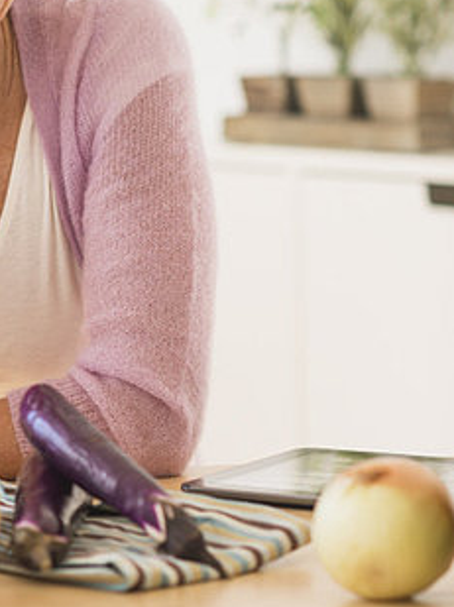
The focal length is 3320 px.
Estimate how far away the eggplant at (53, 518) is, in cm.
156.4
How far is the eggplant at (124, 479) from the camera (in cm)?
157.4
